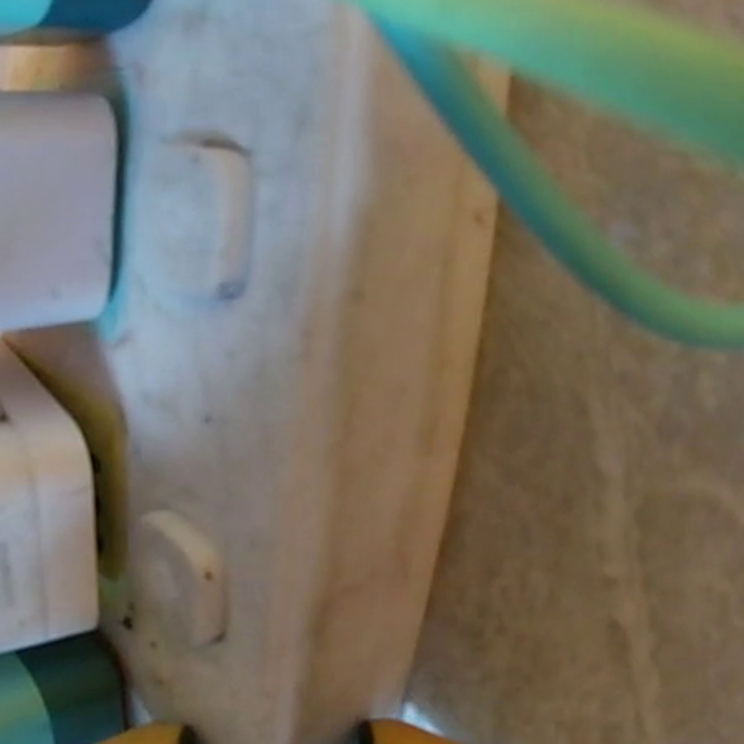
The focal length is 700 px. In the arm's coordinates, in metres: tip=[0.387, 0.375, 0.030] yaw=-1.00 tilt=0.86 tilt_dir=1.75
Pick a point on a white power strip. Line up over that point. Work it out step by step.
White power strip: at (271, 381)
Where the gripper would land: (290, 725)
Error right in the image ≈ 0.010 m (measured parallel to the ground, though from here the point appears left of the landing spot)
Error up in the image ≈ 0.053 m
Image right, in the arm's axes = (cos(yaw), sin(yaw)) = (cos(-1.00), sin(-1.00)) = (0.540, -0.841)
Image up, in the arm's axes = (-sin(yaw), cos(yaw)) = (0.841, 0.540)
Move = error right × image right + error up × image up = 0.010 × (0.540, -0.841) + 0.053 × (0.841, 0.540) = (0.050, 0.020) m
Target = tip + move = (0.387, 0.375) + (0.050, 0.020) = (0.437, 0.395) m
Distance to move = √(0.050² + 0.020²) = 0.054 m
Lined up before moving (within 0.02 m)? 0.054 ≥ 0.02, so no
